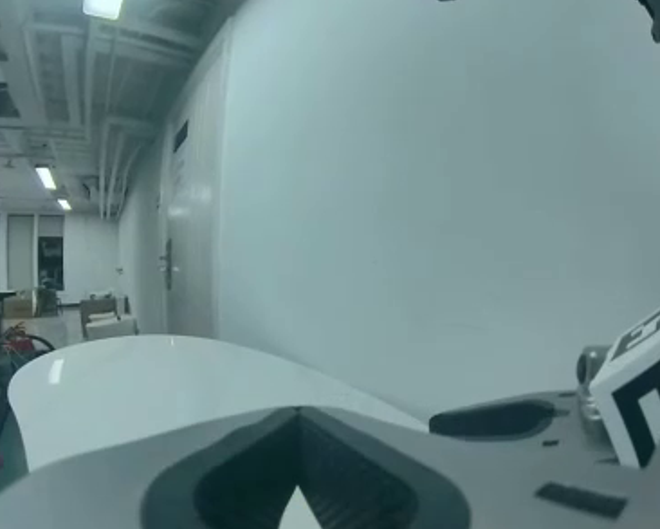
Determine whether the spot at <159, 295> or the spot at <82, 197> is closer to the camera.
spot at <159, 295>
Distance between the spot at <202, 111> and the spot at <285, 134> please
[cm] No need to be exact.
73
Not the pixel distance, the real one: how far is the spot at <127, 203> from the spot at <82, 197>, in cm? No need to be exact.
63
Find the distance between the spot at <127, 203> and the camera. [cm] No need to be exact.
293
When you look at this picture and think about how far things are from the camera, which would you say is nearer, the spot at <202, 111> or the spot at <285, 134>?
spot at <285, 134>
